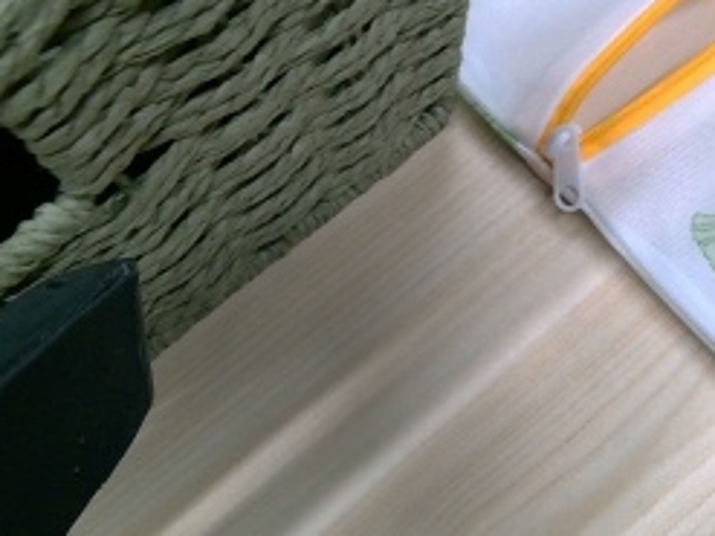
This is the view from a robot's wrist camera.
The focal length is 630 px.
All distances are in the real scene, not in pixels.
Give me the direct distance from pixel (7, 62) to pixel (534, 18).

about 5.9 in

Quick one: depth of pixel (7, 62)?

about 3.1 in

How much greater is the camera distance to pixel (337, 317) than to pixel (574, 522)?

about 0.9 in

